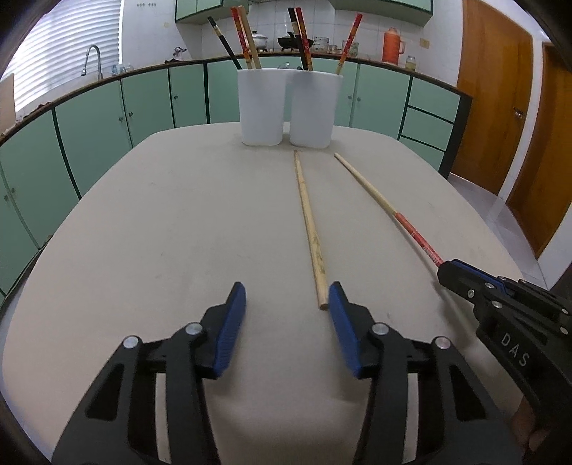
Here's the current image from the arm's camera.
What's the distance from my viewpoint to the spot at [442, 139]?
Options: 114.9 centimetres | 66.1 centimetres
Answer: 114.9 centimetres
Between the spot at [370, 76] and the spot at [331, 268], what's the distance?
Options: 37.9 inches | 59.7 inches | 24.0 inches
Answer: 59.7 inches
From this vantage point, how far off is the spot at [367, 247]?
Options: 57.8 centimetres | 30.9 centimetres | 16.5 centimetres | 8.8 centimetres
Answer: 16.5 centimetres
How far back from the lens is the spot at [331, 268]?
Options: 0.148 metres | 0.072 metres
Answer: 0.148 metres
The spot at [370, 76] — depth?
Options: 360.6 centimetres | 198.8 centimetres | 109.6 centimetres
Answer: 109.6 centimetres
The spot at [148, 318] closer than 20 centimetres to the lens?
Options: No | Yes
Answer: Yes
